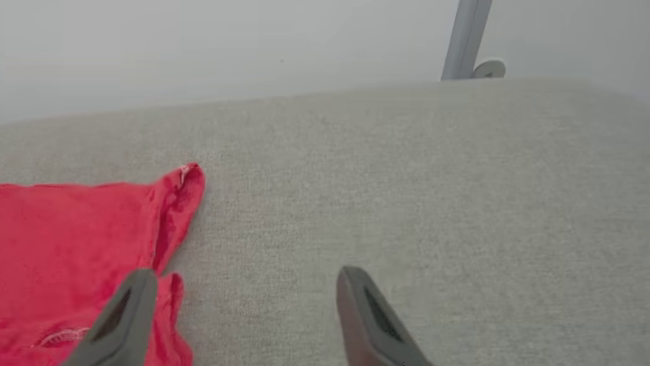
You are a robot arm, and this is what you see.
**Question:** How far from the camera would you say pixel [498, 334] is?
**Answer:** It's 0.232 m away.

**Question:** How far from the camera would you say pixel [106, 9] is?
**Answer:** It's 0.462 m away.

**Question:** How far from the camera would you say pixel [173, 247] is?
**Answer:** It's 0.244 m away.

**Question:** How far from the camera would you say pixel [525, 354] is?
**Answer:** It's 0.226 m away.

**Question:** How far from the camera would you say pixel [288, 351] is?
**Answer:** It's 0.213 m away.

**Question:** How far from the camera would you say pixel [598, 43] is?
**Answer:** It's 0.705 m away.

